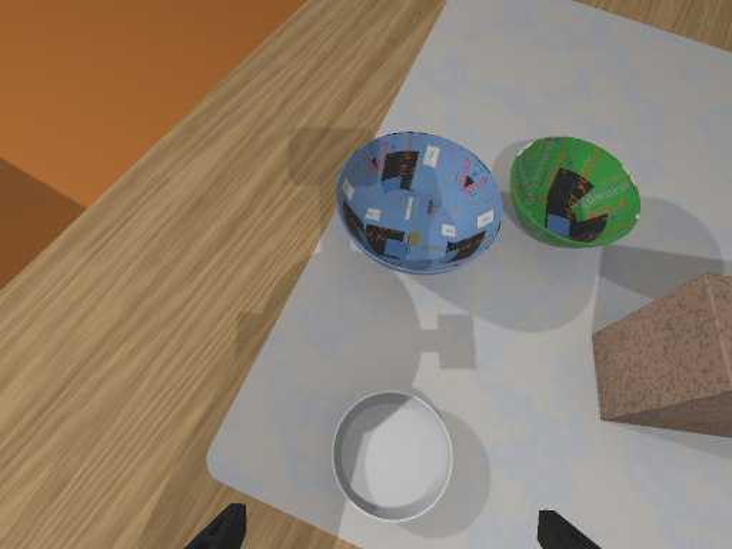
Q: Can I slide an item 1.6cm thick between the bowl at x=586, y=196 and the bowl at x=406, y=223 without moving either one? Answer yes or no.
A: No
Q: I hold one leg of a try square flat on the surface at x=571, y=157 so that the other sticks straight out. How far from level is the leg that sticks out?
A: About 26°
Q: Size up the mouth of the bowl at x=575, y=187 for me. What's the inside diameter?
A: About 9.3cm
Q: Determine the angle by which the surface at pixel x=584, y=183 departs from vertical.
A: About 31°
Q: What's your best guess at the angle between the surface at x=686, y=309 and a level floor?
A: About 90°
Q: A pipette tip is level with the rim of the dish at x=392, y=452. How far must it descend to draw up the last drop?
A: About 1.2cm
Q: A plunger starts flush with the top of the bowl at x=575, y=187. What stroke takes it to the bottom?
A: About 4.2cm
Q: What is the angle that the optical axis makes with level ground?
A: About 65°
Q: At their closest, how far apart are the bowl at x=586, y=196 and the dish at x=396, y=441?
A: About 14.2cm
